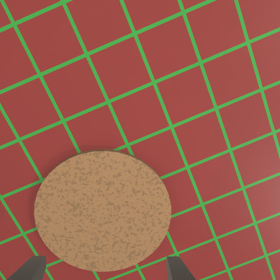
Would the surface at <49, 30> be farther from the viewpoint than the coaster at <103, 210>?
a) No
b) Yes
a
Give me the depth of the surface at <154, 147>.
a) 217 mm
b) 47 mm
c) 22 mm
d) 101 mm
a
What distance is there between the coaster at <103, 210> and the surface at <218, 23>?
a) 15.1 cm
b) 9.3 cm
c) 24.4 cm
a
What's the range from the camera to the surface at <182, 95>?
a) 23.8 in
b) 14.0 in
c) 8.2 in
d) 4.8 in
c
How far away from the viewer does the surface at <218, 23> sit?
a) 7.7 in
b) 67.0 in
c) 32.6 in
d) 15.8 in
a
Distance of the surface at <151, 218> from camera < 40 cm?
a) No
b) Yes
b
